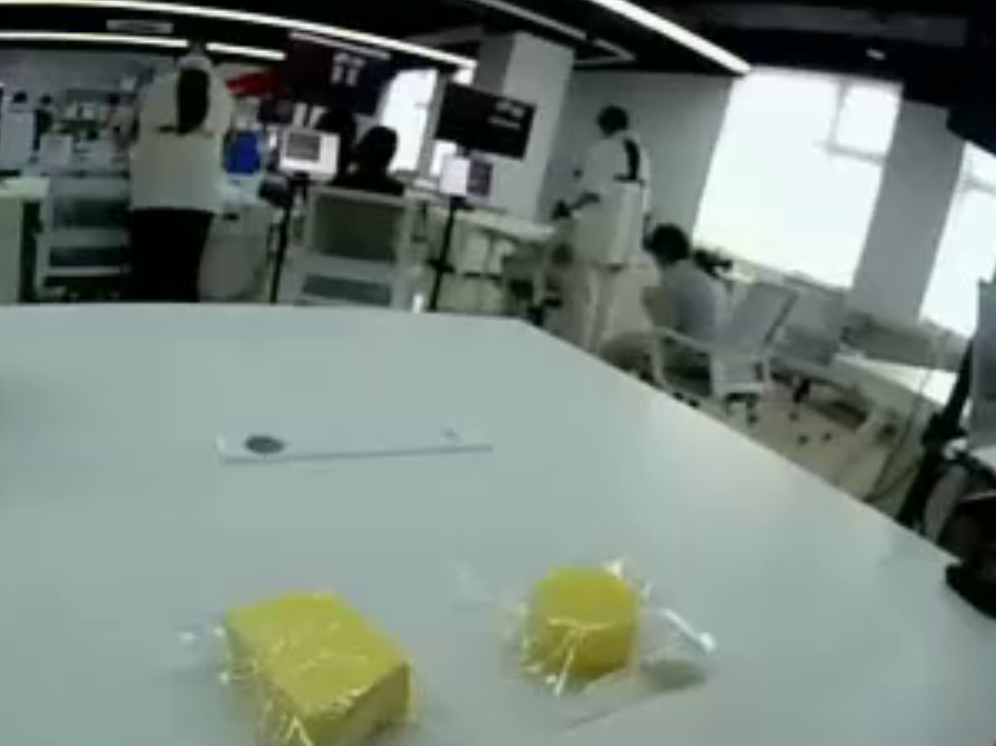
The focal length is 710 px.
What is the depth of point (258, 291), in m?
3.085
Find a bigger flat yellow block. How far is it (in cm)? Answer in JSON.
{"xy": [311, 674], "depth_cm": 33.1}
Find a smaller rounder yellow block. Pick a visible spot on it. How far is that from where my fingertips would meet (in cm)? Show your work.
Where the fingertips would meet: at (545, 745), depth: about 12.4 cm
Smaller rounder yellow block: at (587, 624), depth: about 44.0 cm
Forward = object depth - fingertip depth = 44.0 - 12.4 = 31.6 cm
Right of the fingertips: about 2.1 cm
Down from the fingertips: about 4.5 cm
Total distance = sqrt(forward^2 + right^2 + down^2) = sqrt(31.6^2 + 2.1^2 + 4.5^2) = 32.0 cm
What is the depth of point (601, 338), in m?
3.289
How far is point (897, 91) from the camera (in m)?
4.429
